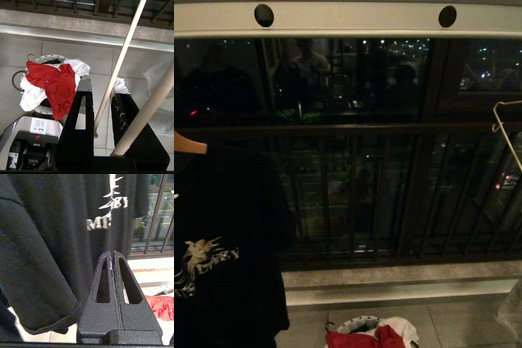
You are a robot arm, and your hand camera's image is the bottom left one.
I need the actual distance from the spot at (142, 281) to the spot at (156, 268), not the on-screen one. I need it in centimetres. Roughly is fine. Digits only.
Answer: 20
Which one's further back, the spot at (58, 203) or the spot at (134, 264)?
Answer: spot at (134, 264)
Along the viewing direction, how far away is the spot at (156, 259)? I need it in centimetres. Roughly is fine. Digits only.
Answer: 116
